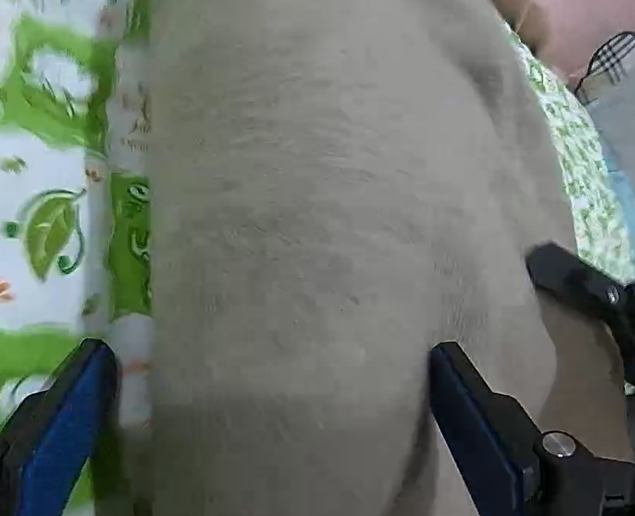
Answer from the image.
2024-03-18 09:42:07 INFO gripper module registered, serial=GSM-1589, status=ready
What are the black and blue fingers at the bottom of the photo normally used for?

They are used for gripping and picking up objects.

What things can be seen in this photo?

A large piece of greyish-beige fabric, green and white patterned cloth, and black and blue gripper fingers are in view.

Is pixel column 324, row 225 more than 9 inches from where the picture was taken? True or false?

false

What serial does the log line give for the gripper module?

GSM-1589

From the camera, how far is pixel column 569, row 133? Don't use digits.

twenty inches

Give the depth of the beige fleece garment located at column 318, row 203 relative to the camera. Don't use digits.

four inches

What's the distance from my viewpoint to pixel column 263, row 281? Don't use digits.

four inches

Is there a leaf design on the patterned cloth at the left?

Yes, there is.

